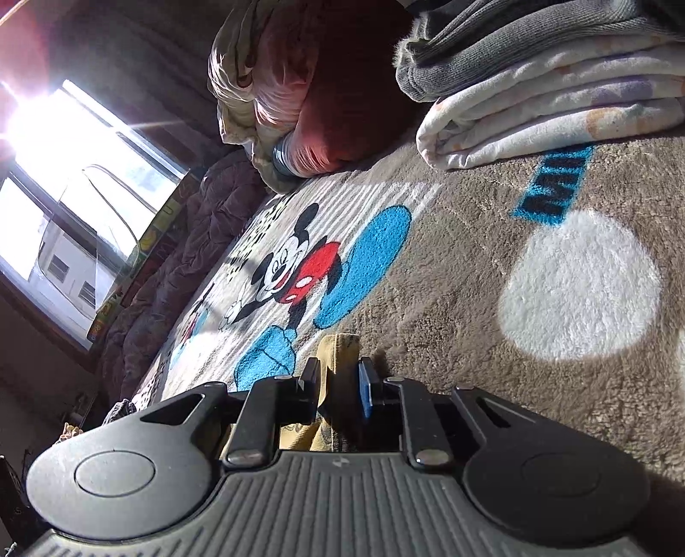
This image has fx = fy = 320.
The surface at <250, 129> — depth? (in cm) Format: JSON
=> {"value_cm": 76.3}
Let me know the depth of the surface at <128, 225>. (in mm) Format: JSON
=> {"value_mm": 1447}
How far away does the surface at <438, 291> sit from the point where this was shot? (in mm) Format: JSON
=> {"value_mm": 154}
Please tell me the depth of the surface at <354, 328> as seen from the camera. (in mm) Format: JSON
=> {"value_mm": 192}
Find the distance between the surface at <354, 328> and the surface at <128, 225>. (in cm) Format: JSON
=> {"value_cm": 174.3}
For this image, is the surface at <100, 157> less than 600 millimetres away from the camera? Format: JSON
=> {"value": false}
